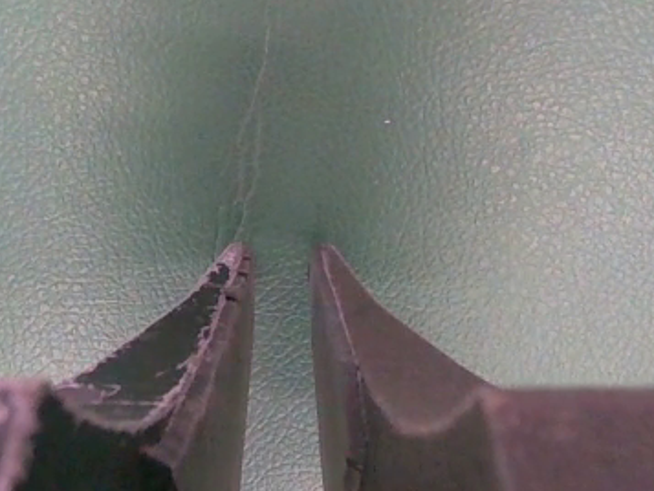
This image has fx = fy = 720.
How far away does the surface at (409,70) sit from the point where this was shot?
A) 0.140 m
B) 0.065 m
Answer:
A
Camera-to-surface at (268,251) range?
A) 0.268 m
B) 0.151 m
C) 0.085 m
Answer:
B
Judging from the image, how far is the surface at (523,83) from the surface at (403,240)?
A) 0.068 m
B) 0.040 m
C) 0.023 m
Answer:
B
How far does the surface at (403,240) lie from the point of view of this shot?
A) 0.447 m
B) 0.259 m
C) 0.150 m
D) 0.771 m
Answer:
C
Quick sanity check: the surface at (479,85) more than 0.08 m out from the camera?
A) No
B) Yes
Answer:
B
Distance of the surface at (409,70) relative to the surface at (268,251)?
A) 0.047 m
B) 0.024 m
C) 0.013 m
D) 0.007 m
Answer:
A
